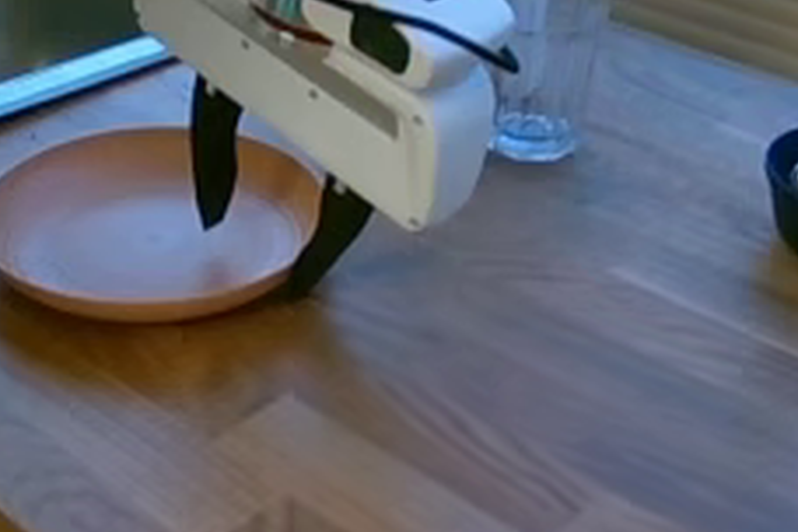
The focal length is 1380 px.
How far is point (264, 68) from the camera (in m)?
0.65
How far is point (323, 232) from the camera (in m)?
0.67
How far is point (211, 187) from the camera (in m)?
0.72
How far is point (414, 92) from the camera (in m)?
0.57
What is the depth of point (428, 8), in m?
0.57
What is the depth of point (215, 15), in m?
0.65
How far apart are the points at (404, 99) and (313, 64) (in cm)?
6.3
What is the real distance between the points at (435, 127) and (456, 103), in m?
0.01
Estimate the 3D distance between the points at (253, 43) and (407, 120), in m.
0.09
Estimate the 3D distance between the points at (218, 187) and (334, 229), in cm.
9.0
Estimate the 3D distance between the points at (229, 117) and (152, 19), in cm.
6.2
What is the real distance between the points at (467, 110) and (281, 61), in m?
0.10
